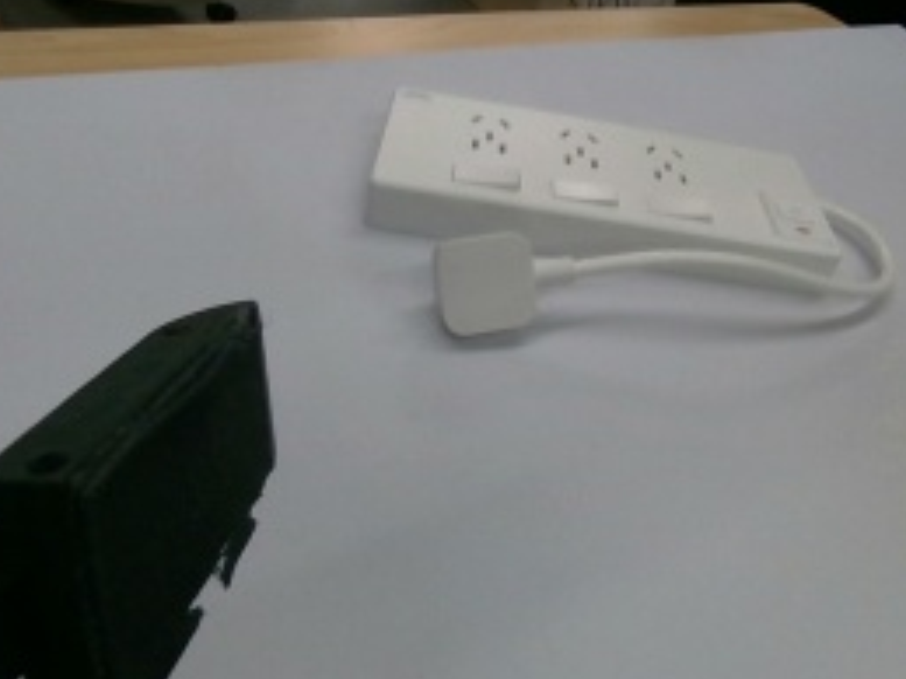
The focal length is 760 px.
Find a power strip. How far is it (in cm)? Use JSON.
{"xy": [596, 187], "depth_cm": 34.0}
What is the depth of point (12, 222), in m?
0.294
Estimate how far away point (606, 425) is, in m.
0.273
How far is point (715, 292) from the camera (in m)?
0.343
